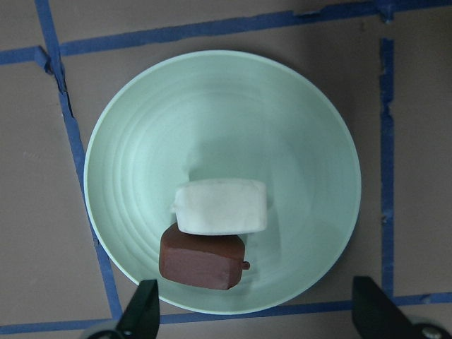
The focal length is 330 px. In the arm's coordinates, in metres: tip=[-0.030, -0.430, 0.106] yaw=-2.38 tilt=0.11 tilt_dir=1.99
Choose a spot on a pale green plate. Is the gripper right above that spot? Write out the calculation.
Pale green plate: at (209, 113)
Spot straight below the gripper: (250, 238)
Offset right in the picture ≈ -0.028 m
Offset up in the picture ≈ 0.081 m
Picture right, in the arm's axes = (cos(yaw), sin(yaw)) = (cos(-2.38), sin(-2.38)) = (-0.724, -0.690)
Picture up, in the arm's axes = (-sin(yaw), cos(yaw)) = (0.690, -0.724)
Move = offset right · picture right + offset up · picture up = -0.028 · (-0.724, -0.690) + 0.081 · (0.690, -0.724) = (0.076, -0.039) m
Goal = tip + move = (-0.030, -0.430) + (0.076, -0.039) = (0.046, -0.469) m
Length of the move = √(0.076² + (-0.039)²) = 0.085 m
Lined up (within 0.02 m)? 0.085 ≥ 0.02, so no
